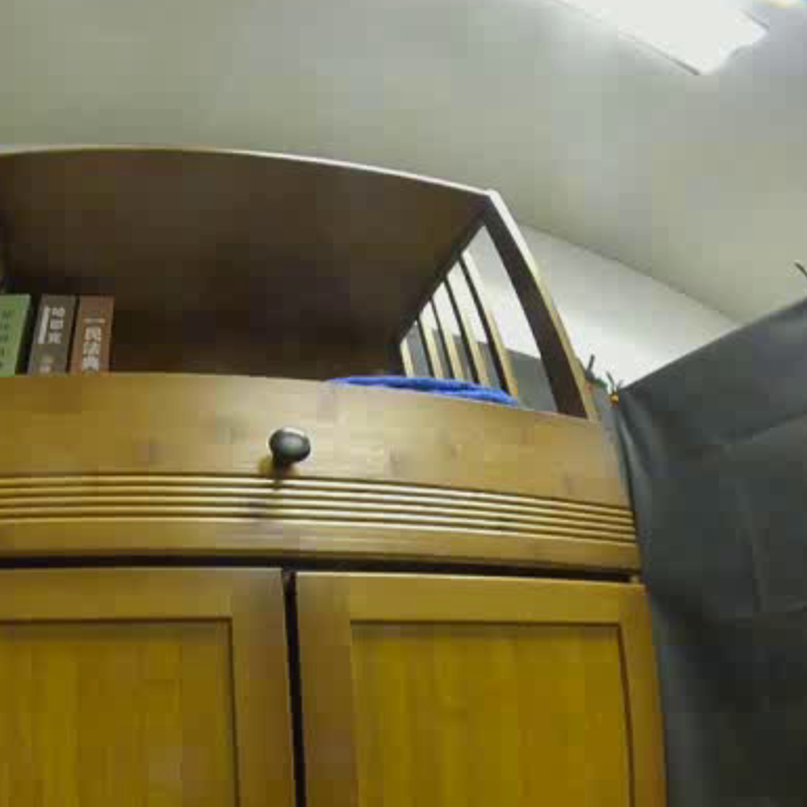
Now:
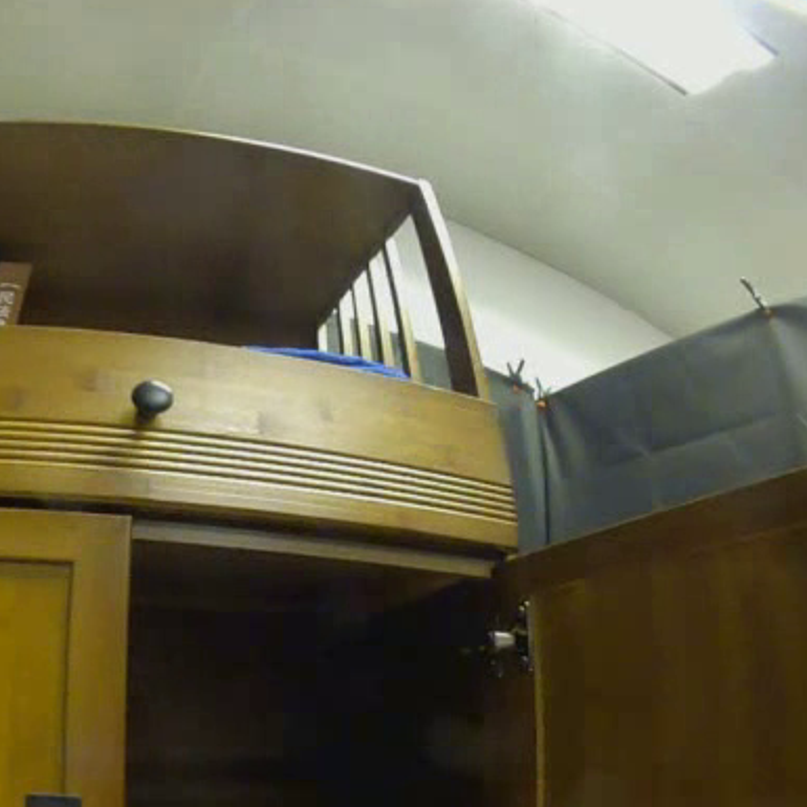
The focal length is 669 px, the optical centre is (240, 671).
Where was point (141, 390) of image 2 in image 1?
[276, 439]
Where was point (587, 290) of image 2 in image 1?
[639, 276]
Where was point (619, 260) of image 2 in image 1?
[663, 245]
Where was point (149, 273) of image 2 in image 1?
[228, 299]
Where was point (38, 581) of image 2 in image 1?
[197, 640]
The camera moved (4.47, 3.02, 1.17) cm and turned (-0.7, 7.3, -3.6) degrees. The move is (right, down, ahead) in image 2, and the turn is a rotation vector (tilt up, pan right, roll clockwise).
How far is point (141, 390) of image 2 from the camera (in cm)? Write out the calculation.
Match in image 1: (276, 439)
Lens distortion: too large to triangulate
Depth ≈ 38.9 cm
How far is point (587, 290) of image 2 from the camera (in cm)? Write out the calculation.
Match in image 1: (639, 276)
Lens distortion: too large to triangulate
Depth ≈ 191.7 cm
